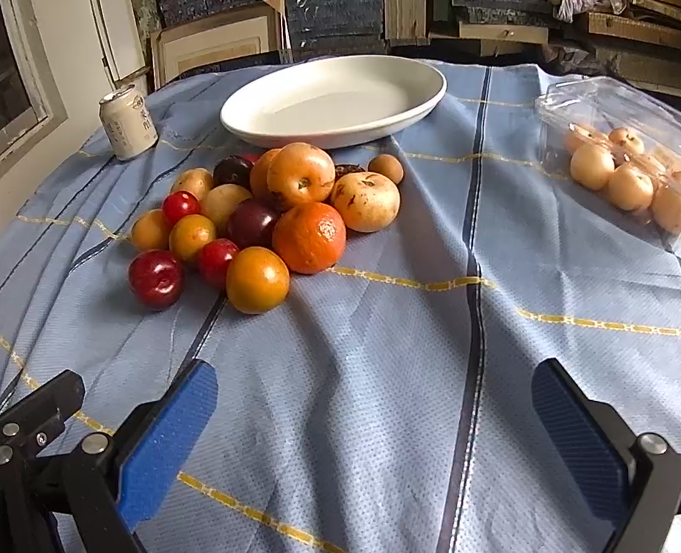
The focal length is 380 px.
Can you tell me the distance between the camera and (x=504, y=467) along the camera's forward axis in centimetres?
14.7

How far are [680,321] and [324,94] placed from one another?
469 millimetres

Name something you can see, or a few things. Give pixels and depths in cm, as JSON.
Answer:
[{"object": "orange", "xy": [258, 279], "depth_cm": 21.3}, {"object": "empty white plate", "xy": [334, 100], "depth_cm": 44.5}, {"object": "drink can", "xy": [128, 124], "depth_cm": 40.7}, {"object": "red plum", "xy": [156, 279], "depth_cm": 22.8}]

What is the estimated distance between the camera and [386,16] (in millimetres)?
1232

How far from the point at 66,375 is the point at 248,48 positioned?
5.070ft

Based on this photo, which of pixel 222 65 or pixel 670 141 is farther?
pixel 222 65

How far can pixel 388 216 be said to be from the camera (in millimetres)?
252

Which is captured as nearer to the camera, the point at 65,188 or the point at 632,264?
the point at 632,264

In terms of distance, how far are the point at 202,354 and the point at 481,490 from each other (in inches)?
6.70

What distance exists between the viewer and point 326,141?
1.073 feet

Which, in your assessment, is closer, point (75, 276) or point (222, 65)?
point (75, 276)

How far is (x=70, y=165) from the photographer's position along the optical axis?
48.5cm

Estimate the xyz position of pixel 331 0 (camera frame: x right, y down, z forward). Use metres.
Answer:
(-0.057, -1.073, 1.216)

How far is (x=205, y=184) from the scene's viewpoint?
30.5 centimetres

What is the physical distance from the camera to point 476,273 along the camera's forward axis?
20.7cm

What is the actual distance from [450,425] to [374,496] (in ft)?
0.16

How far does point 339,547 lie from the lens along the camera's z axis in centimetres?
13.4

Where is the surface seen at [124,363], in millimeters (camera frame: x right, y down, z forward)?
(-143, 58, 219)
